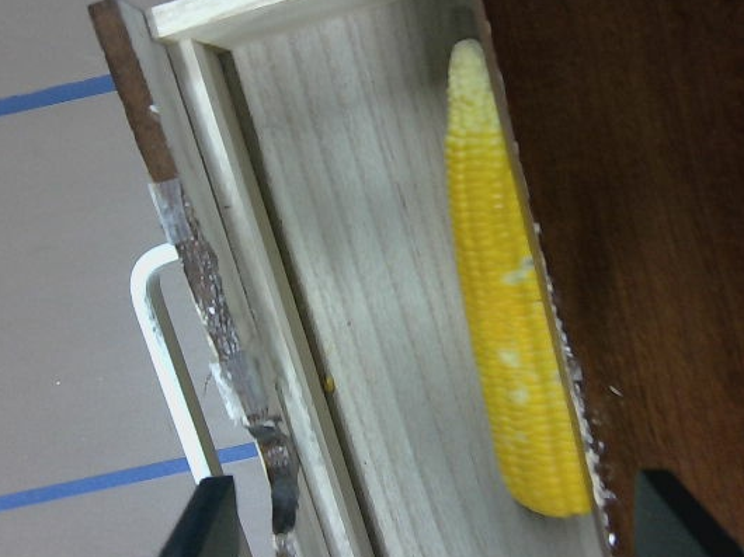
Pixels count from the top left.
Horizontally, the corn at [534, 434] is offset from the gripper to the right.
